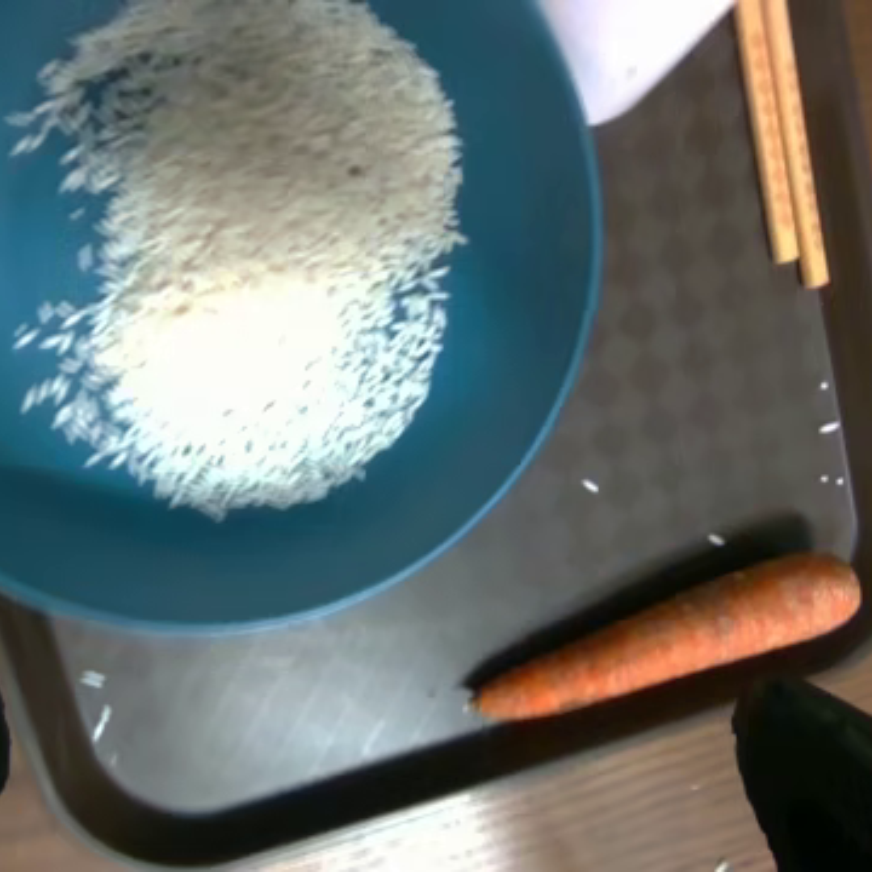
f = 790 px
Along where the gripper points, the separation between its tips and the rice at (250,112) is 18.1 cm.
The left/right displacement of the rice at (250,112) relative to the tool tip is 3.6 cm to the left.
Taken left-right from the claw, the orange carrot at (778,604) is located 13.0 cm to the right.
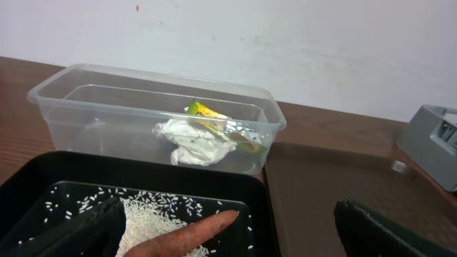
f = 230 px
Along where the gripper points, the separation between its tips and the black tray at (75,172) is 15.8 cm.
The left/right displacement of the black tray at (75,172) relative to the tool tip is 18.9 cm to the left.
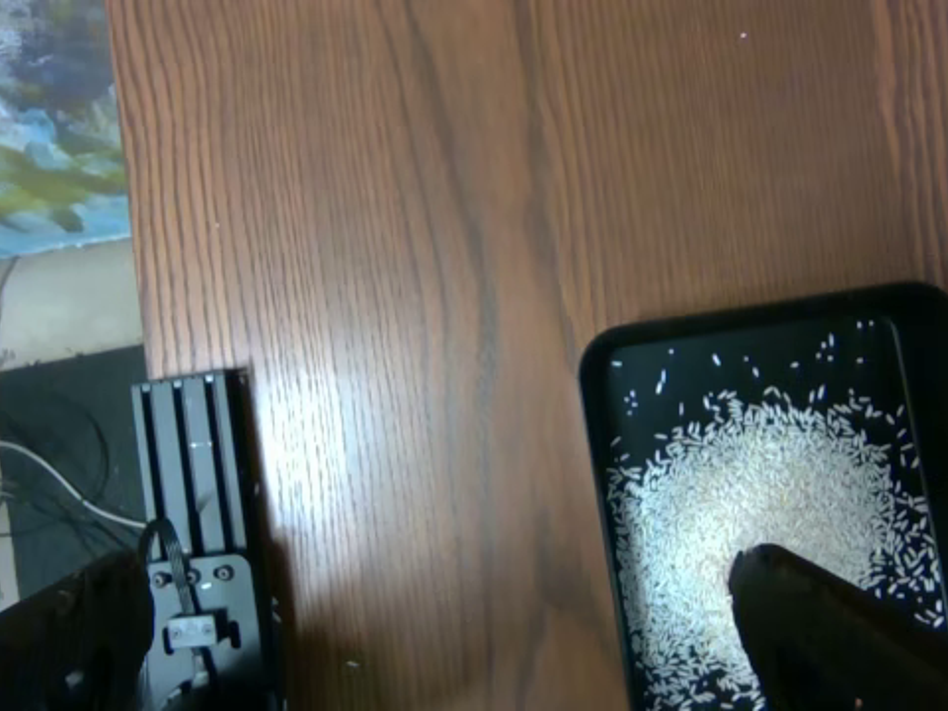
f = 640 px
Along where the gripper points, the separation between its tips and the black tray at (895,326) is 24.0 cm.
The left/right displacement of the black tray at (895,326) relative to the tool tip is 24.3 cm to the right.
